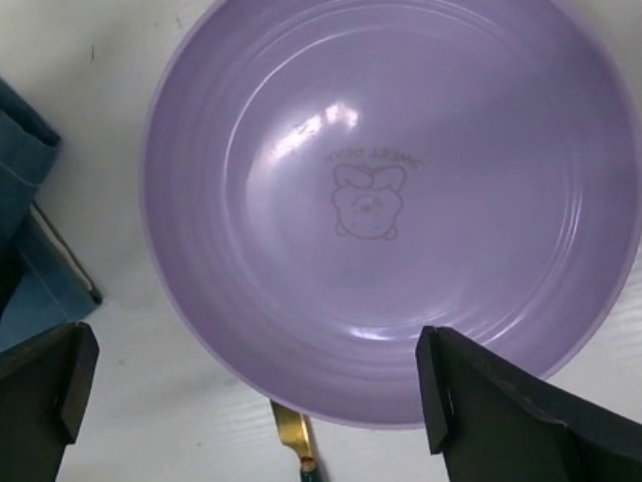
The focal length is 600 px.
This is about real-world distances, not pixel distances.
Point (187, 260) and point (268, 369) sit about 0.064 m from each other.
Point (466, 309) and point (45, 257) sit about 0.212 m from each other.
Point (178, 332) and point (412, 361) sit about 0.119 m from each other.
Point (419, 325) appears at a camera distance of 0.275 m.
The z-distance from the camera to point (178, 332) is 0.306 m.
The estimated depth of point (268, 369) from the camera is 0.281 m.
